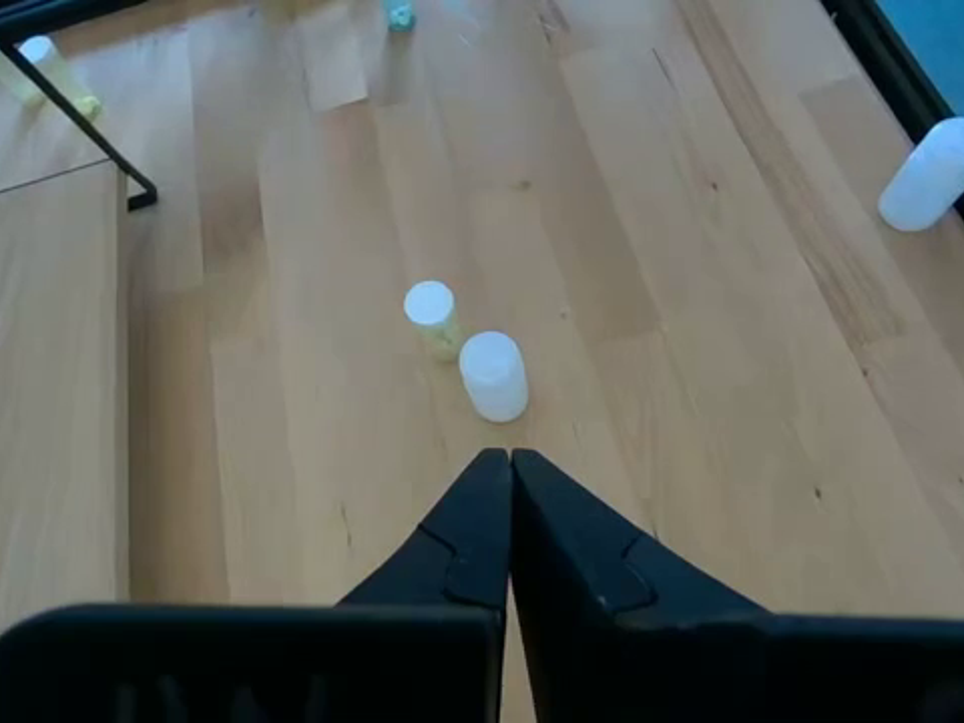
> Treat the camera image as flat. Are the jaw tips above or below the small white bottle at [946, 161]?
The jaw tips appear below the small white bottle at [946, 161] in the camera image.
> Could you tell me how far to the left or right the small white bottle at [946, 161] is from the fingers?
I'd say 25.1 cm to the right.
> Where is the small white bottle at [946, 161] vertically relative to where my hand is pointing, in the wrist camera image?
Offset is 4.2 cm up.
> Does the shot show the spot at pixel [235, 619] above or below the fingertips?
The spot at pixel [235, 619] appears below the fingertips in the shot.
